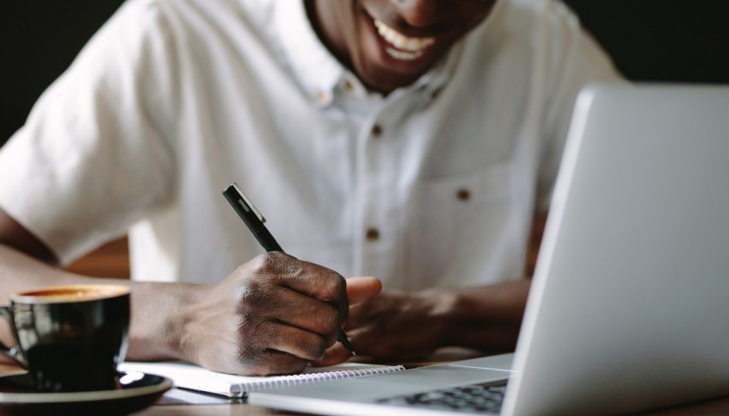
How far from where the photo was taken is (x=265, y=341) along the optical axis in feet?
3.54

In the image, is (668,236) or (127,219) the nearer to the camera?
(668,236)

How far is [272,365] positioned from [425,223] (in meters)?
0.74

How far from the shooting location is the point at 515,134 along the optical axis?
6.13 feet

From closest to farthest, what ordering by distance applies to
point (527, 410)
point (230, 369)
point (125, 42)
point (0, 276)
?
point (527, 410) < point (230, 369) < point (0, 276) < point (125, 42)

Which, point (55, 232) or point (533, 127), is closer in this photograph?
point (55, 232)

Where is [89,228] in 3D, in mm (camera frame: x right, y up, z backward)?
(-419, -32, -1592)

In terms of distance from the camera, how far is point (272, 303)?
3.54 ft

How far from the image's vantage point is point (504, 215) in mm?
1844

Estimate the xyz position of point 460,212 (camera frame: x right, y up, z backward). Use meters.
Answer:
(0.17, -0.01, -1.81)

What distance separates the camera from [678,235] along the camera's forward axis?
0.83 metres

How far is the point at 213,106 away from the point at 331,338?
29.0 inches

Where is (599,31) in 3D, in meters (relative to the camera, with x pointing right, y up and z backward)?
(0.66, 0.49, -2.93)

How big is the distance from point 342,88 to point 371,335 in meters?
0.58

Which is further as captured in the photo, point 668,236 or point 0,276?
point 0,276

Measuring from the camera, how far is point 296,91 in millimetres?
1732

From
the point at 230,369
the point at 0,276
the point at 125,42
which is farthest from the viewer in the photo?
the point at 125,42

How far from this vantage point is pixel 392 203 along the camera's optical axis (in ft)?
5.74

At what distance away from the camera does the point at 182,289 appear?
119cm

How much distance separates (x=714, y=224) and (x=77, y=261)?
1.88 m

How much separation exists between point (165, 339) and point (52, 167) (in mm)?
490

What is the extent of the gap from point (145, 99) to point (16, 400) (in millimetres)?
886

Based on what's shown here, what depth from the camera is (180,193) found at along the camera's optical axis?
1719 millimetres
